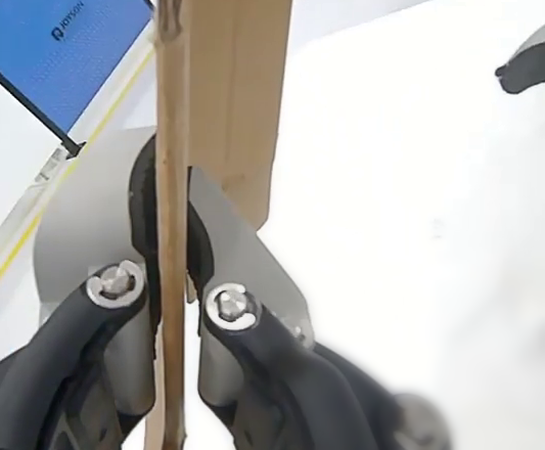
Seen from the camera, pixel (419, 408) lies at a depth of 0.08 metres.
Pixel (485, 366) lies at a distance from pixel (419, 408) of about 0.36 metres.
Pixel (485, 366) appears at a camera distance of 0.41 metres.
